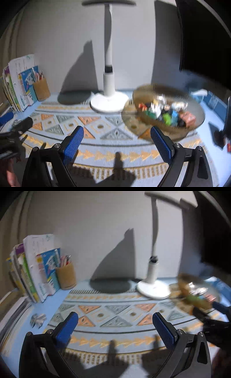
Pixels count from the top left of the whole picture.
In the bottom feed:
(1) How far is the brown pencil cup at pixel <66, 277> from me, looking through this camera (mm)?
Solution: roughly 377 mm
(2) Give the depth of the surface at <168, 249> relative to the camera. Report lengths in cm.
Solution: roughly 36.8 cm
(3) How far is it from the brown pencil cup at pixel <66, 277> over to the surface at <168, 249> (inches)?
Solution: roughly 20.9 in
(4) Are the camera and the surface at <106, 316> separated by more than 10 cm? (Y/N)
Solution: Y
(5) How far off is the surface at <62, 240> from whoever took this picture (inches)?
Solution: roughly 14.1 in
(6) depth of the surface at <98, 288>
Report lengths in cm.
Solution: roughly 39.8 cm
